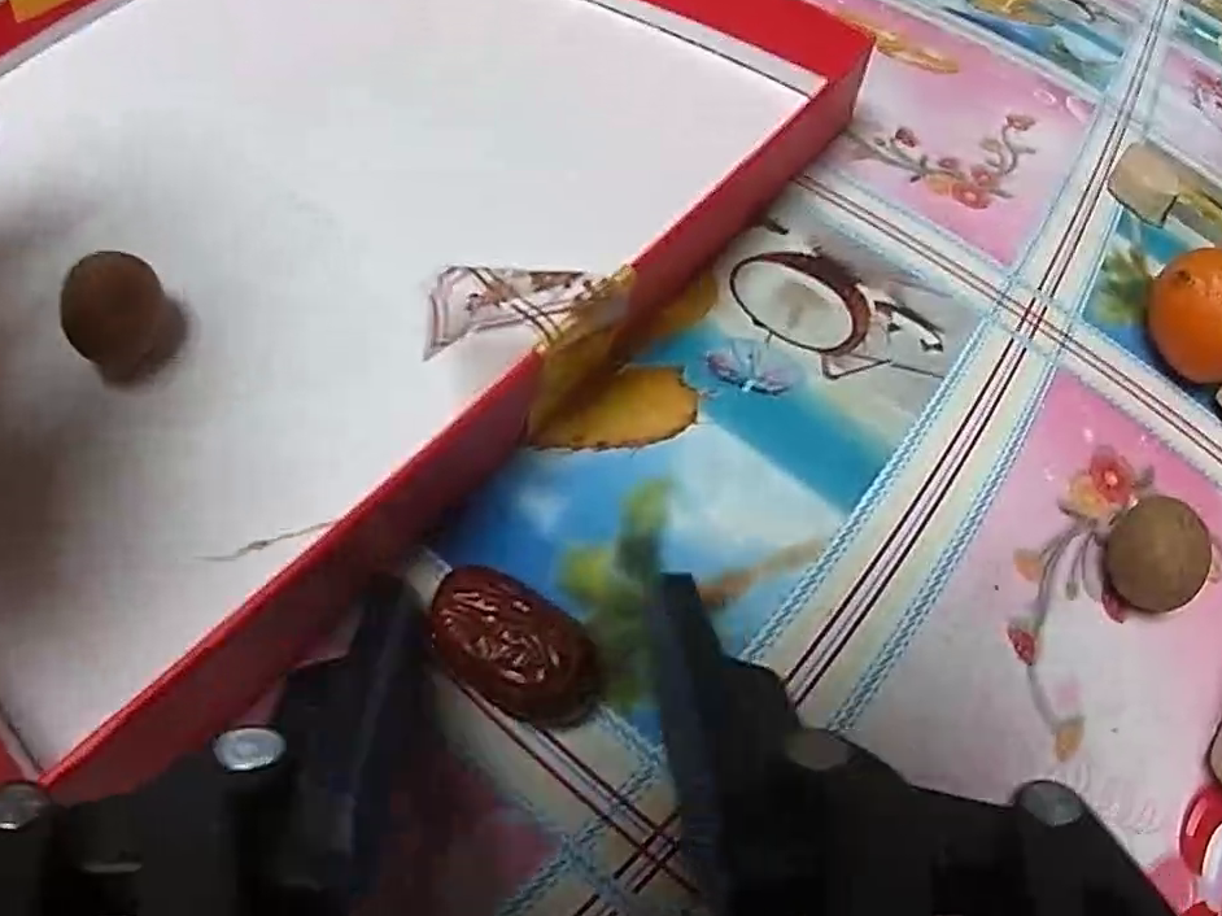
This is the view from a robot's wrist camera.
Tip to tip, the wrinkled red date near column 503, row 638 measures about 2.8 centimetres.
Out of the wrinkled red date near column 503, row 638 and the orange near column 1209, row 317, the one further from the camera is the orange.
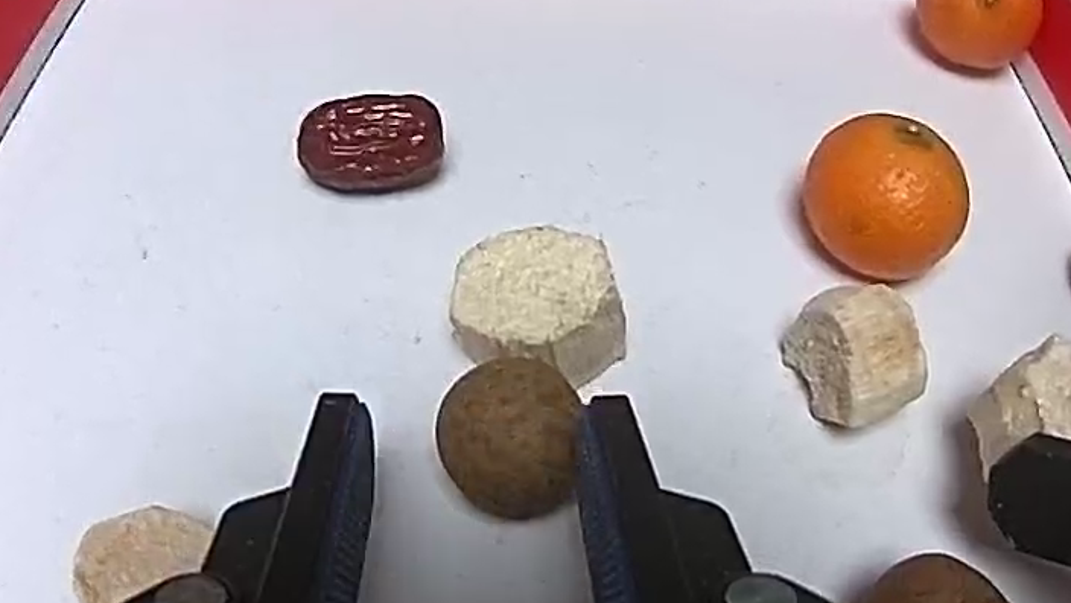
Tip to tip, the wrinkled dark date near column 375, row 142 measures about 2.8 centimetres.
